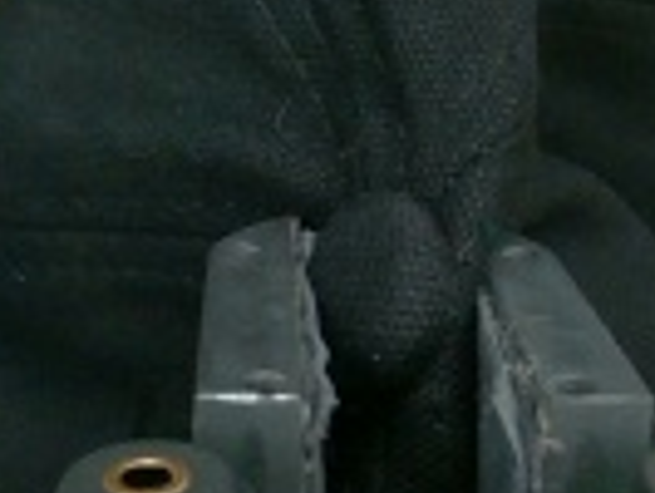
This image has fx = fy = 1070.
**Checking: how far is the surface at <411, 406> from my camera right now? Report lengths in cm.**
9.6cm

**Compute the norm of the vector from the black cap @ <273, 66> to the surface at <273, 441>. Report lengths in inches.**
2.1in

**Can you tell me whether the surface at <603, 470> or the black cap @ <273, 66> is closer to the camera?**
the surface at <603, 470>

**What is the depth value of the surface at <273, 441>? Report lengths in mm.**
79mm

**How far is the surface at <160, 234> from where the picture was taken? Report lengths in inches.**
5.0in

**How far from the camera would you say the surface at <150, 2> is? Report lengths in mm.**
133mm

